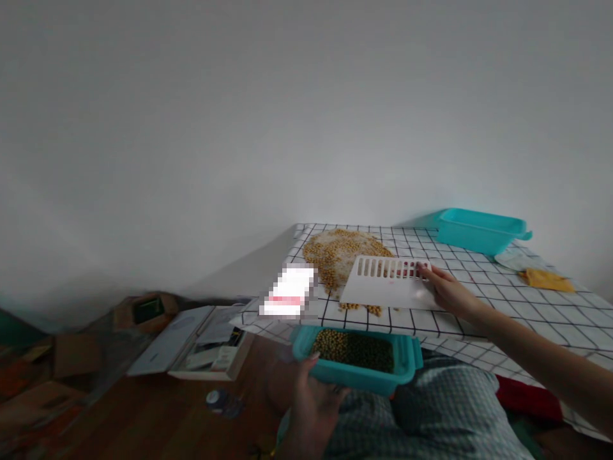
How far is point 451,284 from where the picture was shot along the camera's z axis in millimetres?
300

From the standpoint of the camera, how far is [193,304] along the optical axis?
1.345 m

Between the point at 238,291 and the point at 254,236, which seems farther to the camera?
the point at 238,291

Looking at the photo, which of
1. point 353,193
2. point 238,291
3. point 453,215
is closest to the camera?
point 453,215

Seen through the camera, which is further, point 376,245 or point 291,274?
point 376,245

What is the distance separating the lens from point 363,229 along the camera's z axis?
25.90 inches

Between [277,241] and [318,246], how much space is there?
284 millimetres

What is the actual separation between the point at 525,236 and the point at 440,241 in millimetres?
186

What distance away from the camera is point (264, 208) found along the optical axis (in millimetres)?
775

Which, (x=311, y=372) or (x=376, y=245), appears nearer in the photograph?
(x=311, y=372)

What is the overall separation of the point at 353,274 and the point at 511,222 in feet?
1.528

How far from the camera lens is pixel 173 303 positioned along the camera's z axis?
48.89 inches

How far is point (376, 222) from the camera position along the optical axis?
67.7cm

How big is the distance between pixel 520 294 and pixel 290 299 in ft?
1.504

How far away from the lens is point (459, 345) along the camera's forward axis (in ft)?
1.238

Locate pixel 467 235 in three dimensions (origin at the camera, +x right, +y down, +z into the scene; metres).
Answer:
(0.427, 0.021, 0.479)

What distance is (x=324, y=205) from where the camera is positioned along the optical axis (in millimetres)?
706

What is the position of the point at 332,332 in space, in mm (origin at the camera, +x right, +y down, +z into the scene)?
(58, 303, 441)

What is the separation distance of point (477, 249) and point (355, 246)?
32.8 centimetres

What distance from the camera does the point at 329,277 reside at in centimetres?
43.4

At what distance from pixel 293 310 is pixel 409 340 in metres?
0.210

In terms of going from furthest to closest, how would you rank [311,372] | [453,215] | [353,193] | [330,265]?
[353,193], [453,215], [330,265], [311,372]

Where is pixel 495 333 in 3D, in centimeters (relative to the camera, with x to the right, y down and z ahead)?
(27.3, 19.9, 25.2)
